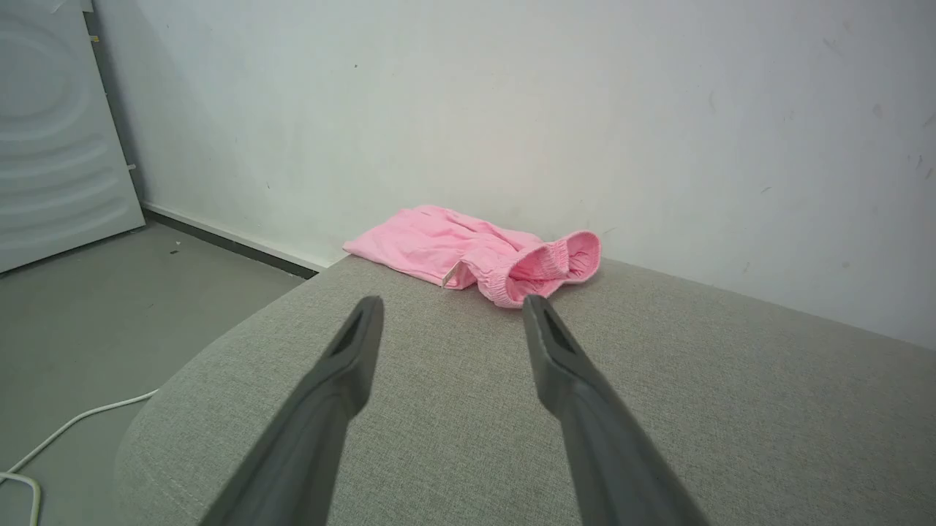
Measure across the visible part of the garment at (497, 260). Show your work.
Actual span ≈ 31.7 cm
Edge pixels: (357, 238), (590, 276)
Span in pixels = sqrt((590 - 357)^2 + (276 - 238)^2) = 236 px
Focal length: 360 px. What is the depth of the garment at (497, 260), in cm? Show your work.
Depth = focal length * actual span / span in pixels = 360 * 31.7 / 236 = 48.4 cm
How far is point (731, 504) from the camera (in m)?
0.22
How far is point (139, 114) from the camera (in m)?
1.15
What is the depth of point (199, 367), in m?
0.33
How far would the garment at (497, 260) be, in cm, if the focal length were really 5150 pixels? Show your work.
Depth = focal length * actual span / span in pixels = 5150 * 31.7 / 236 = 691.8 cm
